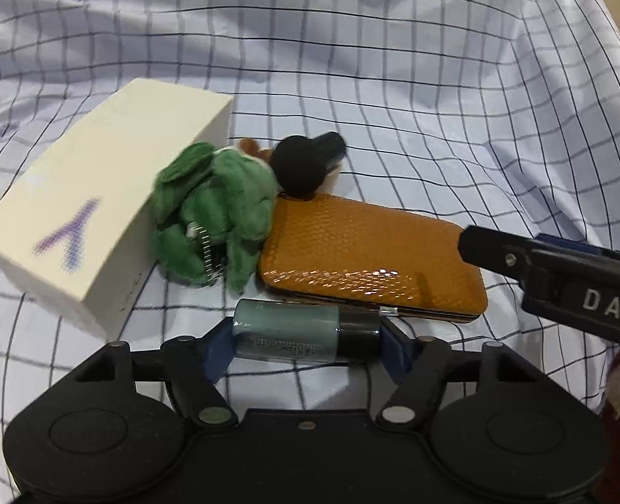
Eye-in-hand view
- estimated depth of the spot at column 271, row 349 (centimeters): 13
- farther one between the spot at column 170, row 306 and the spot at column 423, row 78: spot at column 423, row 78
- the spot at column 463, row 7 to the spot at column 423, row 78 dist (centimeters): 12
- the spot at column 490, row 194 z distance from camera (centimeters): 29
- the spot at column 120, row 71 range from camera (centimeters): 26
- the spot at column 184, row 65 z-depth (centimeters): 28
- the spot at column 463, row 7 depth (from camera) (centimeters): 26
